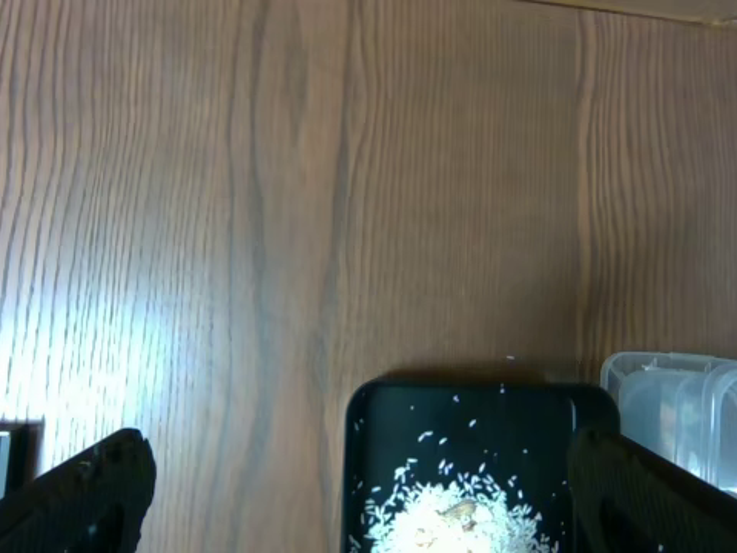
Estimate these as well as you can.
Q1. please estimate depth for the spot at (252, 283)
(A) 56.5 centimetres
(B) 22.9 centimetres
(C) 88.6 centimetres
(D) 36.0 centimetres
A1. D

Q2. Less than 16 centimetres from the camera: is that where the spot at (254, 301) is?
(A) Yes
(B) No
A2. B

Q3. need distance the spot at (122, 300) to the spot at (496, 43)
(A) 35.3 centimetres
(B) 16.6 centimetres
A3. A

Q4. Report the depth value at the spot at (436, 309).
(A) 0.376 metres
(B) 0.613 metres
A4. A

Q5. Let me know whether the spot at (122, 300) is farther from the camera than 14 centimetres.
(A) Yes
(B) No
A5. A

